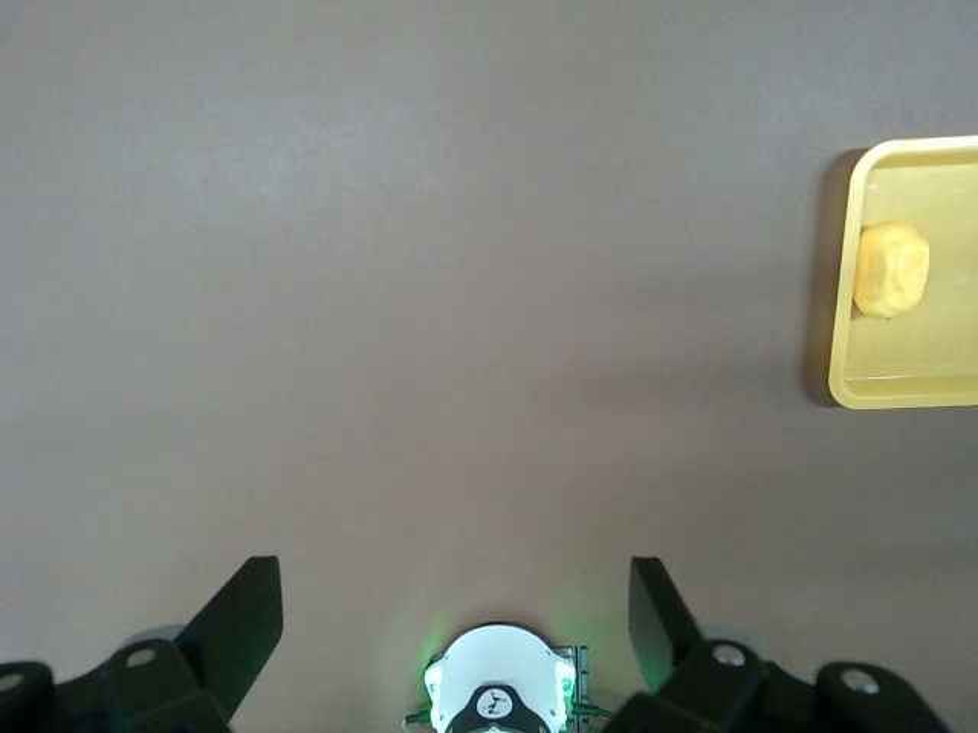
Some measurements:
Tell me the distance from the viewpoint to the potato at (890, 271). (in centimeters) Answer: Close to 55 cm.
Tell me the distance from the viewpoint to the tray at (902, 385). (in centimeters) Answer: Close to 61 cm.
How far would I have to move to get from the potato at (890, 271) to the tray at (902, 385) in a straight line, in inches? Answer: Roughly 5 in.
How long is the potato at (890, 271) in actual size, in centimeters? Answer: I'd put the potato at (890, 271) at 9 cm.
